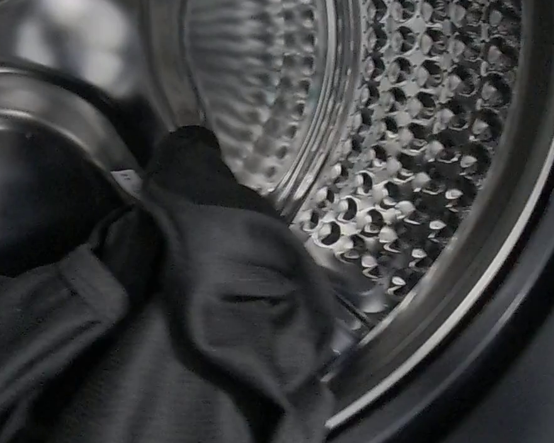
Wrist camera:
Q: From this vantage point, how far off is the spot at pixel (x=451, y=394)?
A: 25.9 centimeters.
Q: From this vantage point, how far off is the drum at (x=56, y=14)?
A: 16.7 centimeters.
Q: From this vantage point, how far off is the spot at pixel (x=233, y=154)?
A: 29.2 centimeters.
Q: From this vantage point, how far off is the spot at pixel (x=14, y=58)?
A: 16.3 centimeters.
Q: From this vantage point, how far off is the spot at pixel (x=17, y=77)?
A: 17.0 centimeters.
Q: From this vantage point, how far off is the spot at pixel (x=26, y=129)?
A: 18.8 centimeters.
Q: Looking at this photo, what's the depth of the spot at pixel (x=43, y=52)?
A: 17.3 centimeters.
Q: Tell me how far into the scene the spot at pixel (x=142, y=87) sits, measured from the camera.
A: 22.2 centimeters.
